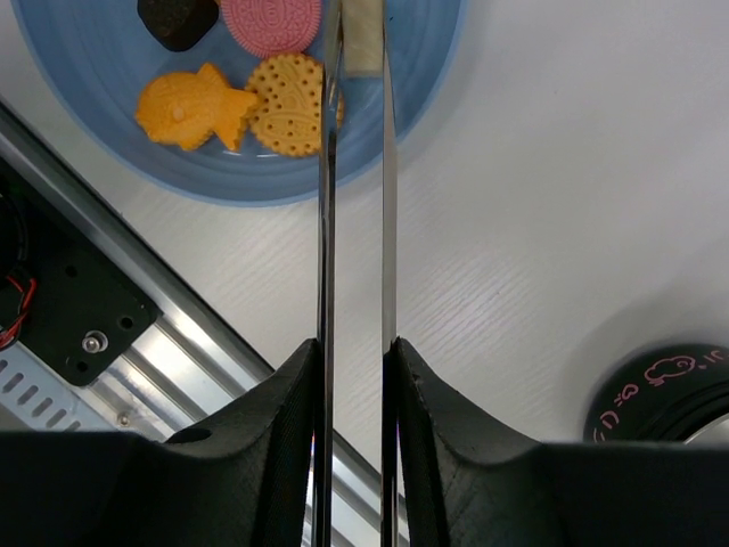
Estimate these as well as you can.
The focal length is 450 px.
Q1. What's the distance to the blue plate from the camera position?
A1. about 8.3 in

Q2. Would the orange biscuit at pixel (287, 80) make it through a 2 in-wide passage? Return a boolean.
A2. true

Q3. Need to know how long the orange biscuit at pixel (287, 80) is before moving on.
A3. about 1.7 in

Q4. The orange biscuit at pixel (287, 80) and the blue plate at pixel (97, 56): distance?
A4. about 3.7 in

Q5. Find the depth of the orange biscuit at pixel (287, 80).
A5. about 8.0 in

